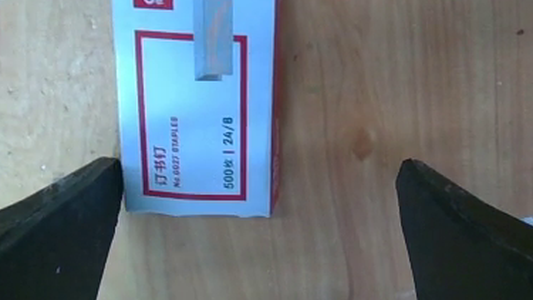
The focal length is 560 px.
Query: Should the TCP slide left or right to align with the small white-and-red cardboard box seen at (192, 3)?
Result: left
Query: Along the approach direction, how far must the gripper still advance to reach the small white-and-red cardboard box? Report lengths in m.
Result: 0.017 m
